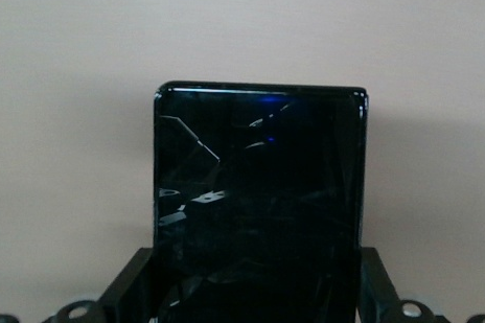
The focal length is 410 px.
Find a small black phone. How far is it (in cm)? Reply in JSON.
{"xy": [259, 163], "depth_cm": 14.1}
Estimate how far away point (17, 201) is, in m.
0.206
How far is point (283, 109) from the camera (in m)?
0.137
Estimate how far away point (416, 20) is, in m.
0.200
